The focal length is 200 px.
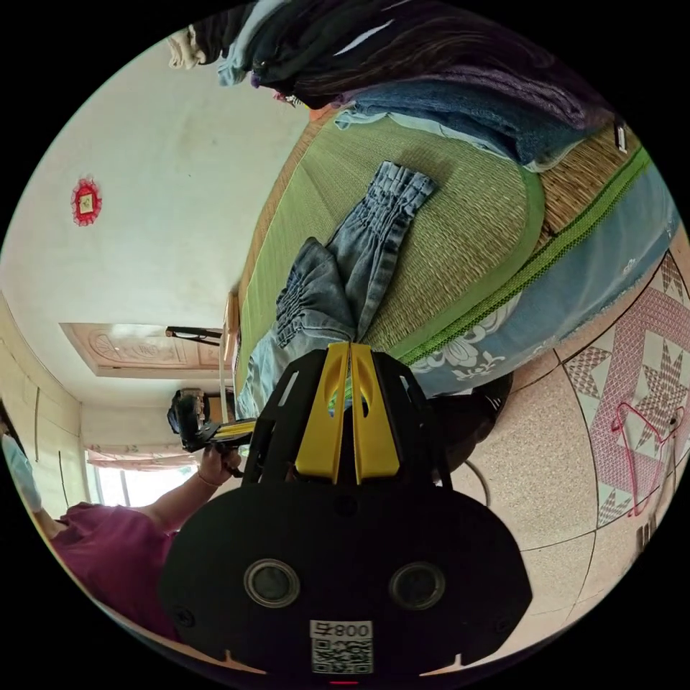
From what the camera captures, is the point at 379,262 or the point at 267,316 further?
the point at 267,316

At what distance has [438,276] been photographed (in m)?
0.163

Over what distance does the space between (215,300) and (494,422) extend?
63.62 inches

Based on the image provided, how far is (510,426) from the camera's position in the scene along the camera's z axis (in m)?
0.510

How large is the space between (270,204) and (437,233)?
0.838 meters

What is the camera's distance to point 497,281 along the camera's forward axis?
0.122 meters

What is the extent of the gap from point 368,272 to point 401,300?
5.7 centimetres

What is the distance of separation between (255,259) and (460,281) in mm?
884

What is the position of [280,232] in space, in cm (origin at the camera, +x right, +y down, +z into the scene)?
(-20.7, -36.5, 54.3)

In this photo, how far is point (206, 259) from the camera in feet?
2.983

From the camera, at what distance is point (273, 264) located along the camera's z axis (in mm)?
572

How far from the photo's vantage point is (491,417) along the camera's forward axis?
0.465m

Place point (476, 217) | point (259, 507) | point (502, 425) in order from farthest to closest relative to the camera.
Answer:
1. point (502, 425)
2. point (476, 217)
3. point (259, 507)

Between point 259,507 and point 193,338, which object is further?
point 193,338

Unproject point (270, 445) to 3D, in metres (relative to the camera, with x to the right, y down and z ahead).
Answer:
(-0.027, 0.033, 0.064)

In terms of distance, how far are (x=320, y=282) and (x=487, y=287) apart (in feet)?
0.658

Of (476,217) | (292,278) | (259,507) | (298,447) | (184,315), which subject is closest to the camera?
(259,507)

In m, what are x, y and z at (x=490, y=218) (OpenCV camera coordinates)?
(0.117, -0.108, 0.119)

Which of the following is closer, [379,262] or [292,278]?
[379,262]

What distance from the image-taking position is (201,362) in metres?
1.827

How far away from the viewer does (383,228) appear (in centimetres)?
19.8

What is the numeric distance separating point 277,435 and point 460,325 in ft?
0.511

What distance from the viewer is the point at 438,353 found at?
177 millimetres
